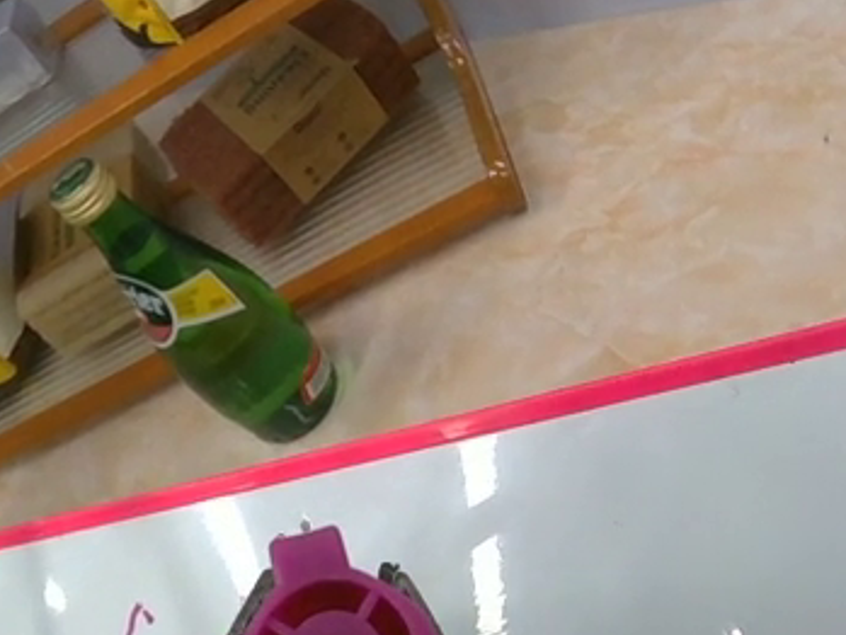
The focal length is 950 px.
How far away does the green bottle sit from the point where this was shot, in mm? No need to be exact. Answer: around 466 millimeters
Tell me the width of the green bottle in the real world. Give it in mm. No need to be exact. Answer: around 55 millimeters
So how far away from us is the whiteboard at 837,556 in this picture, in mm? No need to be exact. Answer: around 183 millimeters
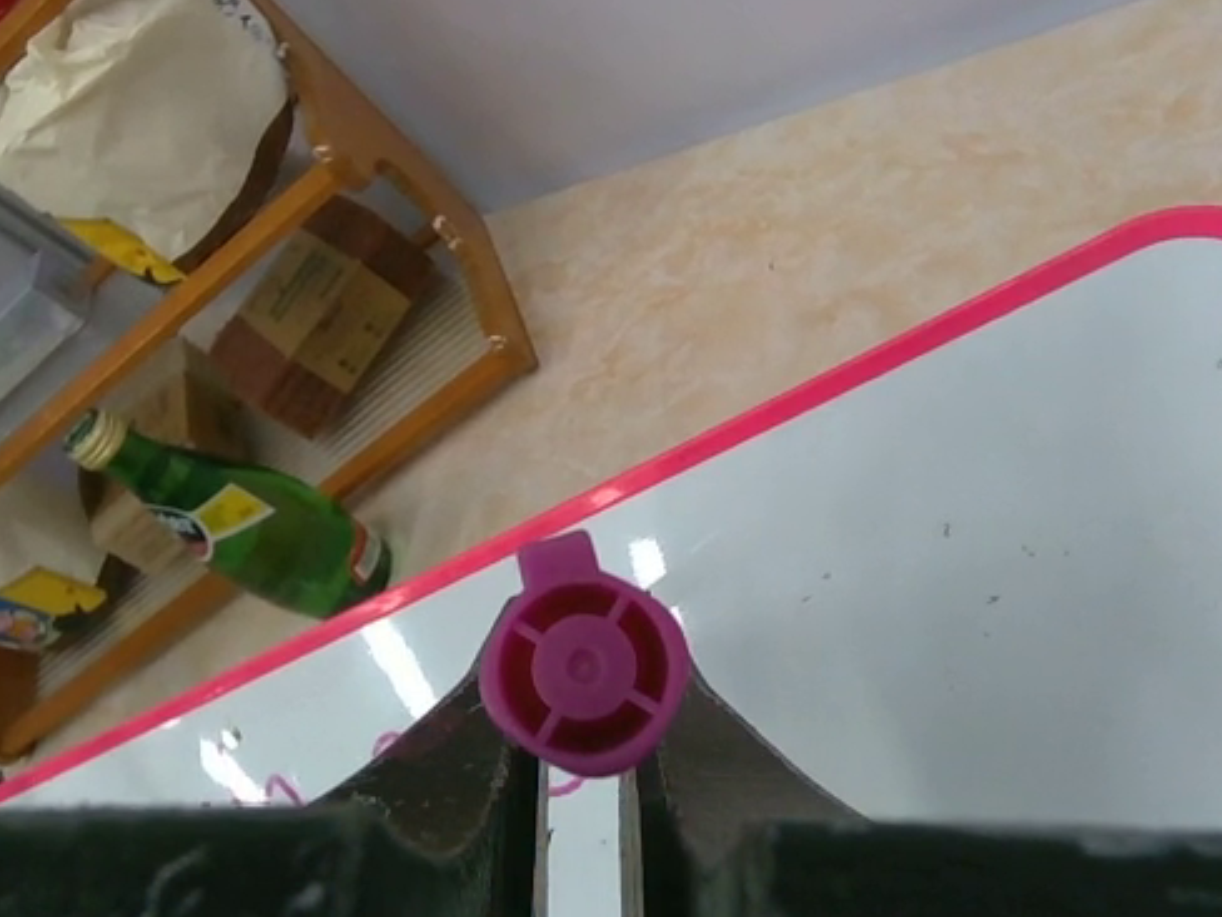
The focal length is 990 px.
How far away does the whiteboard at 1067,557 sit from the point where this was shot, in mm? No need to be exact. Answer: around 196 millimeters
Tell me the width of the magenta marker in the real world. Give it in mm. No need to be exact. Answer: around 16 millimeters
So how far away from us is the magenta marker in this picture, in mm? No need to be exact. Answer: around 82 millimeters
